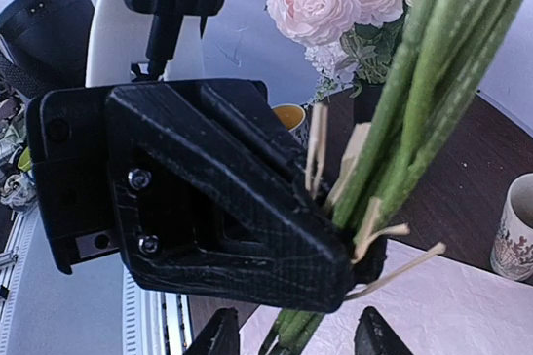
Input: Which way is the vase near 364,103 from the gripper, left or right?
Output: right
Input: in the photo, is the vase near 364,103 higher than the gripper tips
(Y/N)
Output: Y
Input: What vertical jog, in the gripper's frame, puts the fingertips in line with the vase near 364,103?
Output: down: 37 mm
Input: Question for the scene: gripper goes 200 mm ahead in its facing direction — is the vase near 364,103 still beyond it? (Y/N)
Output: Y
